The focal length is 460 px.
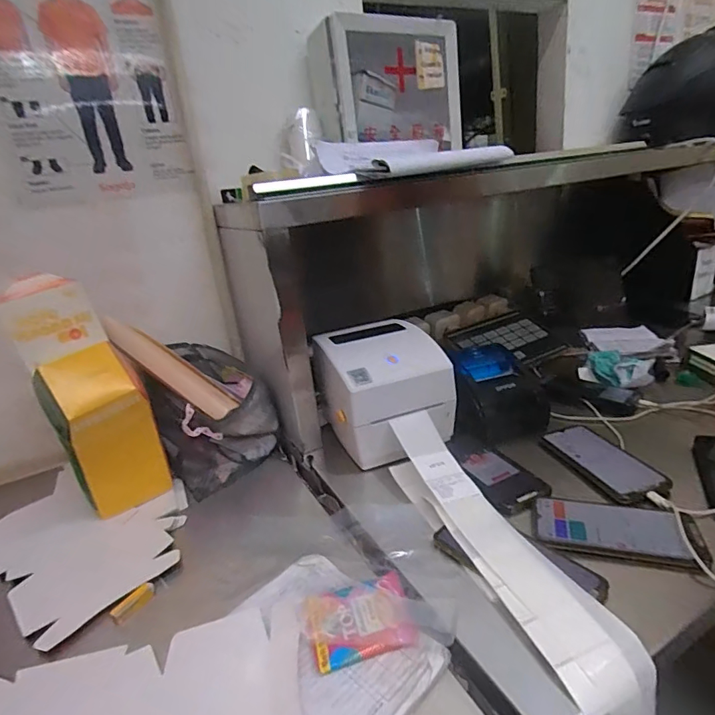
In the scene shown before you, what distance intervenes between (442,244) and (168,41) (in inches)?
31.96

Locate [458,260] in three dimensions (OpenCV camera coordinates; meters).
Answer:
(0.289, -0.278, 1.315)

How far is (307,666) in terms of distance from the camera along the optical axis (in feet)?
1.423

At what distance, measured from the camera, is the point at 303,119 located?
868mm

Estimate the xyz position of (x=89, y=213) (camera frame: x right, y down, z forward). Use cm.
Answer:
(-46.1, -24.8, 78.8)

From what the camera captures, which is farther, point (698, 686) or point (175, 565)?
point (698, 686)

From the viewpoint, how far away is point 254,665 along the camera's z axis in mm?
439

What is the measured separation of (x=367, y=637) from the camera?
0.453 meters

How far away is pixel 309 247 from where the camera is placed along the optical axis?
1.097 meters

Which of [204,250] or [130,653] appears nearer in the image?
[130,653]

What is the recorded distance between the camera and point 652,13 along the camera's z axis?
1.257m

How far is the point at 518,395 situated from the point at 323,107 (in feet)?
2.158

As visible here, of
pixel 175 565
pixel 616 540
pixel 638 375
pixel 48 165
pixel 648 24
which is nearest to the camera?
pixel 616 540

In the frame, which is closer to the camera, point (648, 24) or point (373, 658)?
point (373, 658)

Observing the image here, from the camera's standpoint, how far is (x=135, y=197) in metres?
0.827

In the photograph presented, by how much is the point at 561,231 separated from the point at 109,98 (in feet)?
3.589

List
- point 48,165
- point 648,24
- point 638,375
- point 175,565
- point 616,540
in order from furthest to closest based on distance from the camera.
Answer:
1. point 648,24
2. point 638,375
3. point 48,165
4. point 175,565
5. point 616,540

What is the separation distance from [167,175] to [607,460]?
867 millimetres

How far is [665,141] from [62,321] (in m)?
1.522

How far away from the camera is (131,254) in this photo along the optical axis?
0.870m

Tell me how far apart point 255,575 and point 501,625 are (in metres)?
0.291

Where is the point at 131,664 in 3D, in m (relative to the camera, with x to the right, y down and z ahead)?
(-0.225, 0.305, 0.455)

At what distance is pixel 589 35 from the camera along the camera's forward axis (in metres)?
1.180
